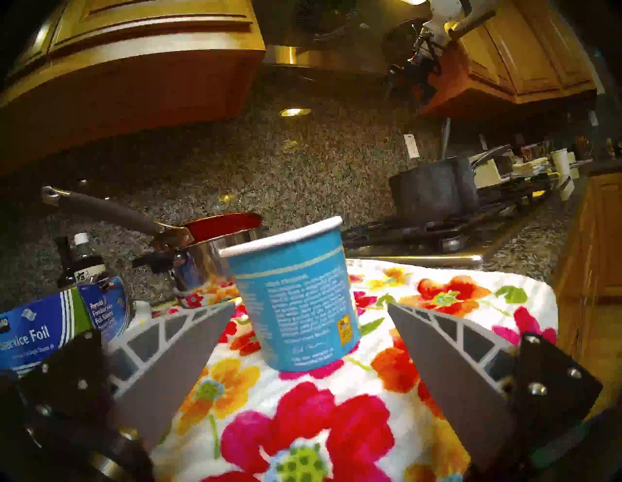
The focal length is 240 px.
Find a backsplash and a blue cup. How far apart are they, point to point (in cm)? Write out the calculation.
Backsplash: at (305, 169), depth: about 78.1 cm
Blue cup: at (292, 281), depth: about 12.8 cm
Gap in the image plane: about 26.2 cm
Depth gap = 78.1 - 12.8 = 65.3 cm
Straight-line distance = sqrt(gap in the image plane^2 + depth gap^2) = sqrt(26.2^2 + 65.3^2) = 70.4 cm
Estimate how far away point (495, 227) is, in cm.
31.3
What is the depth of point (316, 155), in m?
0.80
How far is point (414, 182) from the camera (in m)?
0.38
